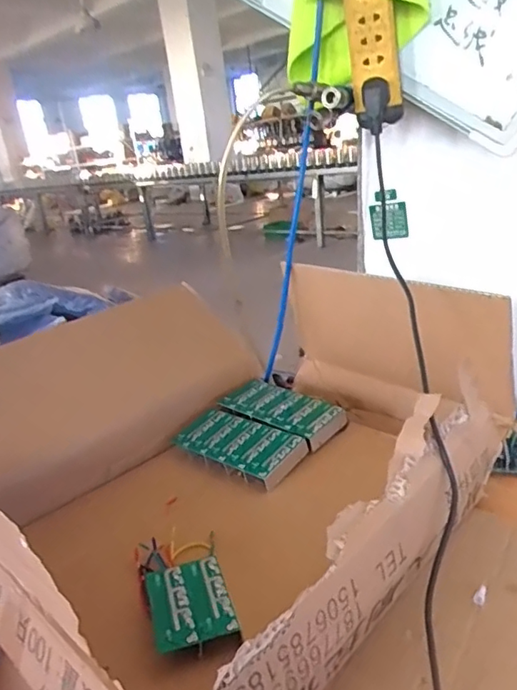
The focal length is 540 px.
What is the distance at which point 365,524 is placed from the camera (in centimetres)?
43.9

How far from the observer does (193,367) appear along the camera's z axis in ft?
2.70

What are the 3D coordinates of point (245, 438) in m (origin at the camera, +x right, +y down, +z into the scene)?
(-0.017, 0.119, 0.690)

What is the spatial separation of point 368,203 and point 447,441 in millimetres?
458

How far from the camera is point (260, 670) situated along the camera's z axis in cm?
36.0

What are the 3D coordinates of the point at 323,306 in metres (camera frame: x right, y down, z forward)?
(0.100, -0.060, 0.839)

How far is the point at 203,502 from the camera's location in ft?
2.02

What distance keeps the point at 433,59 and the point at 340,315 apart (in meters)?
0.36

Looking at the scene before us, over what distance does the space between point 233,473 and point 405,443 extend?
0.772 ft

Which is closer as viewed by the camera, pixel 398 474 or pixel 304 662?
pixel 304 662

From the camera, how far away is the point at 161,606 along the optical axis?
0.45 metres

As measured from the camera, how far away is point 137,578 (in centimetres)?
51.3

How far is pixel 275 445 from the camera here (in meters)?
0.67

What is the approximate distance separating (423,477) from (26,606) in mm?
349

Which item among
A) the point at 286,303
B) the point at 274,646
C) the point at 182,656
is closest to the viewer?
the point at 274,646

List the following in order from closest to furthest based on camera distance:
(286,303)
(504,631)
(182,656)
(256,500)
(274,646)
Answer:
(274,646) → (182,656) → (504,631) → (256,500) → (286,303)

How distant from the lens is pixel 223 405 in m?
0.76

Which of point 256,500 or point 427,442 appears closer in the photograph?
point 427,442

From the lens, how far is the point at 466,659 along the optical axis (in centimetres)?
45.2

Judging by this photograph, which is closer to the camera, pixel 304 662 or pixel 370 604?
pixel 304 662

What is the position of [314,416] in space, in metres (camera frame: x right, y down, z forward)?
(0.074, 0.094, 0.716)

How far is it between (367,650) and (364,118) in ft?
1.88

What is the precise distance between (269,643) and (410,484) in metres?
0.19
